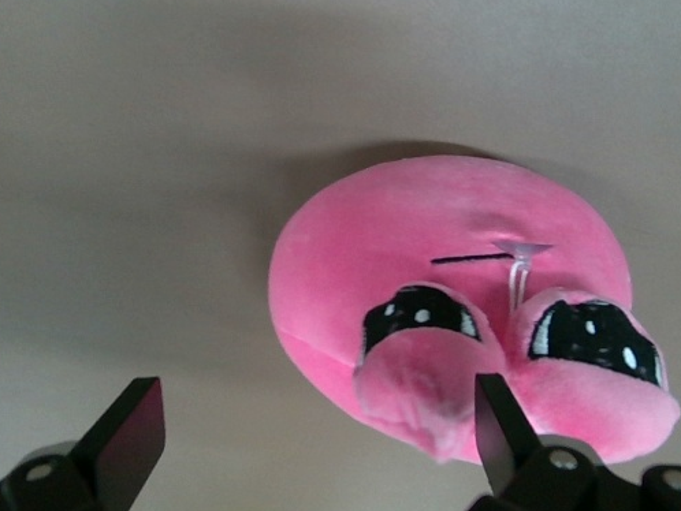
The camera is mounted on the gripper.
Test: the toy width greater than 30 cm? -> No
how far away is the toy from the camera in this shot -> Approximately 21.6 cm
